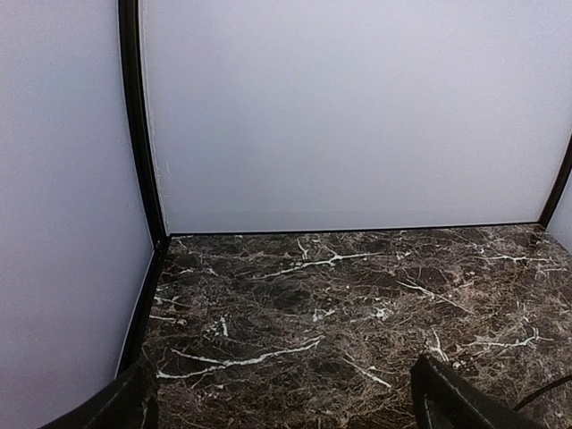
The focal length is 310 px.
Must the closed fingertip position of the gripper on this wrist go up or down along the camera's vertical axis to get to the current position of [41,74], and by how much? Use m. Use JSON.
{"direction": "up", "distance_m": 0.212}

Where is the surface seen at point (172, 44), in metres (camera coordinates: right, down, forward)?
(-0.196, -0.316, 0.480)

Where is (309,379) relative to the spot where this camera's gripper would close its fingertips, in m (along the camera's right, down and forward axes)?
(0.041, 0.176, 0.297)

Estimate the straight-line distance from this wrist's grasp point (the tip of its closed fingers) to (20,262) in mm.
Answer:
288

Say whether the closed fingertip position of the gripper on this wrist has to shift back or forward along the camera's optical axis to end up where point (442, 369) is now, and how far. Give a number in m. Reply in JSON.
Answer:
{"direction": "back", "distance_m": 0.017}

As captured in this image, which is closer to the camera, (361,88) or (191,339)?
(191,339)

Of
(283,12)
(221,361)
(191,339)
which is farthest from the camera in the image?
(283,12)

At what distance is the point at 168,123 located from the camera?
560mm

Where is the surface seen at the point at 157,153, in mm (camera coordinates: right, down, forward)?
(-249, -129, 590)

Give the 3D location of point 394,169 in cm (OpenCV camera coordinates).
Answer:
(26.1, -10.5, 65.4)

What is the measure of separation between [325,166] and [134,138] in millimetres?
396

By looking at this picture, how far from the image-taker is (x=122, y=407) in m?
0.067

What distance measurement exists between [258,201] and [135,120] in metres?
0.311

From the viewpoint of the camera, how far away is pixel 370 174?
656mm

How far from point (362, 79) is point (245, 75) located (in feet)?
0.744

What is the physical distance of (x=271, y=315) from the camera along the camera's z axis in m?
0.487

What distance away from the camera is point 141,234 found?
0.604 meters

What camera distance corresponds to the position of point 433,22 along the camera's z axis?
0.483 meters

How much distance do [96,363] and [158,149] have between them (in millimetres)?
420

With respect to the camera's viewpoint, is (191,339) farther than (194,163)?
No

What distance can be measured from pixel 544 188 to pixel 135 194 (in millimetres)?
1154

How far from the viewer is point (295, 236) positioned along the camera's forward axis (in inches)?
26.60

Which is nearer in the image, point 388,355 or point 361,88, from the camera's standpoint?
point 388,355

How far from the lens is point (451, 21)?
1.574ft

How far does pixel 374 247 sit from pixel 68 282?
579 millimetres

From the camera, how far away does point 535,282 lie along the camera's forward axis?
0.532 m

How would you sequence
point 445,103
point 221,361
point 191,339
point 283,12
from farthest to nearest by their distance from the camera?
1. point 445,103
2. point 283,12
3. point 191,339
4. point 221,361
